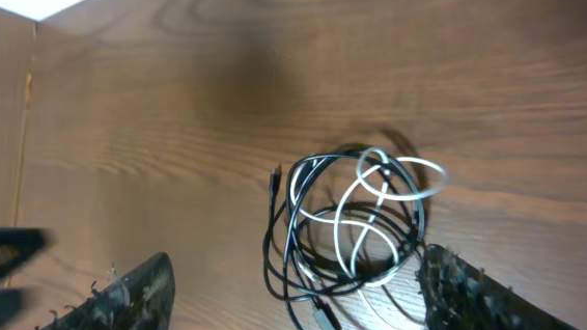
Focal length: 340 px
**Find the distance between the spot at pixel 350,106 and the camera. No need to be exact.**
0.34 meters.

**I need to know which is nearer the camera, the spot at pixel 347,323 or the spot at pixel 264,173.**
The spot at pixel 347,323.

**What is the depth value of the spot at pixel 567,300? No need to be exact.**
0.24 meters.

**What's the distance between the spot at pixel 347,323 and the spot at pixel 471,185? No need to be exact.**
0.17 meters.

